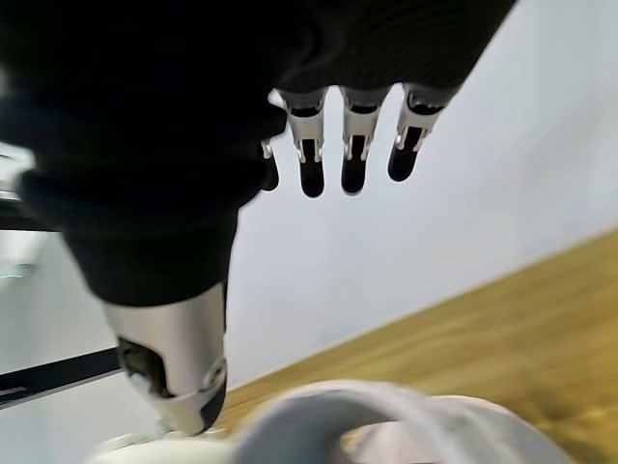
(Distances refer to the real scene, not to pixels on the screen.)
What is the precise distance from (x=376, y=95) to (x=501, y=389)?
137 millimetres

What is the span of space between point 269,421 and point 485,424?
3.36 inches

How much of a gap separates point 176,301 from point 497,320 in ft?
0.51

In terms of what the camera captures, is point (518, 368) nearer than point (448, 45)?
No

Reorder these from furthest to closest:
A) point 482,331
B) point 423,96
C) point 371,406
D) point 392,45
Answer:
point 482,331
point 371,406
point 423,96
point 392,45

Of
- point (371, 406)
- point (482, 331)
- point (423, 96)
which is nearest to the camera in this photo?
point (423, 96)

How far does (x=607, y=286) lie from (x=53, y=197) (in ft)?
0.64

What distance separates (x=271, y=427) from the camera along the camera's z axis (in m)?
0.13

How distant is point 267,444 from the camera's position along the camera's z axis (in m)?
0.13

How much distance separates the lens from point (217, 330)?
0.08m

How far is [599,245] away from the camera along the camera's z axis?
0.448 feet

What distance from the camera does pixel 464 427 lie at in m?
0.08

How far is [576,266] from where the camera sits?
140 mm

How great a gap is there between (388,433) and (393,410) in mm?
73

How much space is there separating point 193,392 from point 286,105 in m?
0.10

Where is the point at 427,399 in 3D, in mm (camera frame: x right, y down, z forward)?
(50, 58, 115)

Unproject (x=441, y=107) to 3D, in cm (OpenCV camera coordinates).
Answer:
(5.3, -5.0, 10.9)

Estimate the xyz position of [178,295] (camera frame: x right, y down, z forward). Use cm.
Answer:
(-2.4, 1.0, 6.1)

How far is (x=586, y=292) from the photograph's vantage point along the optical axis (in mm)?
136

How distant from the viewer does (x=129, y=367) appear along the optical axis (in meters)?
0.07

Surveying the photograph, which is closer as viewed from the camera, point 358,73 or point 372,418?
point 358,73

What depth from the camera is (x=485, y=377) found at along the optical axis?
142mm

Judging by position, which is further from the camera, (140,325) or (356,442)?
(356,442)
